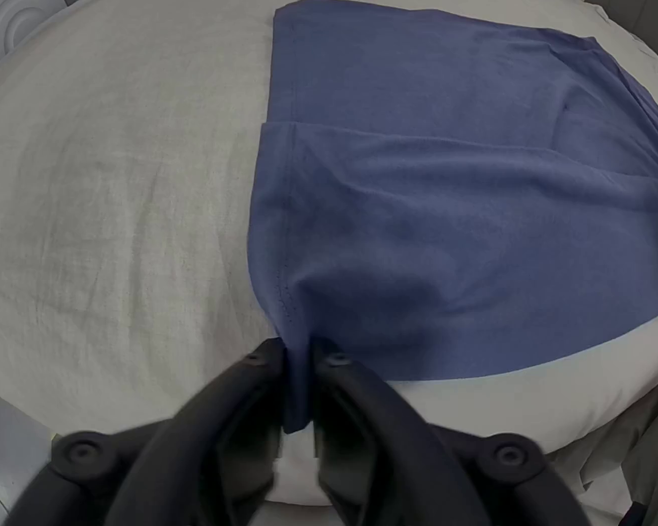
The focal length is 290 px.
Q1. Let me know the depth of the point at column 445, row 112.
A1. ~17 centimeters

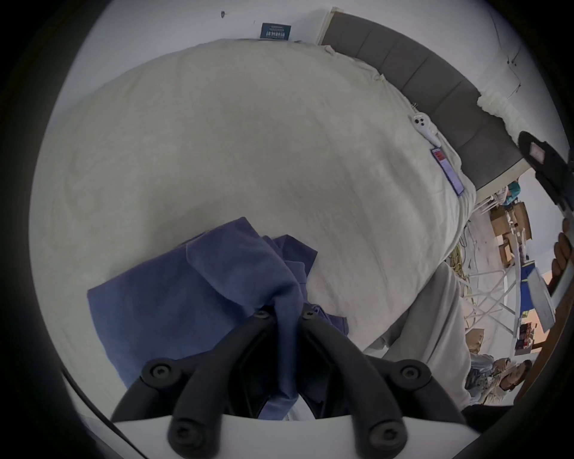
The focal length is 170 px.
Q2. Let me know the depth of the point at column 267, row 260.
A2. ~13 centimeters

